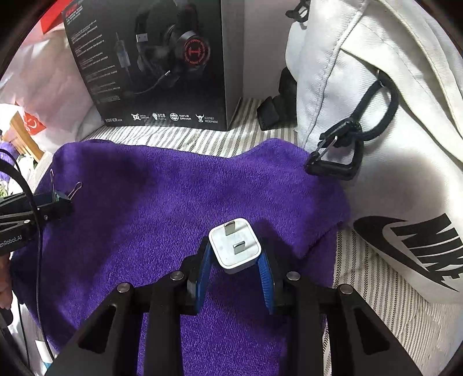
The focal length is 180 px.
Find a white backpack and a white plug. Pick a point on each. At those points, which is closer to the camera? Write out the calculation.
White backpack: pixel (332, 64), depth ≈ 6.1 cm
White plug: pixel (233, 240), depth ≈ 10.0 cm
Compare the depths: 6.1 < 10.0
Answer: white backpack
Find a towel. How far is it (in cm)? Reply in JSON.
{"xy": [145, 204], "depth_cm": 14.3}
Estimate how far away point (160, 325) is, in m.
0.046
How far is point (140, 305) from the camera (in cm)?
6.2
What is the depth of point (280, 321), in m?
0.097
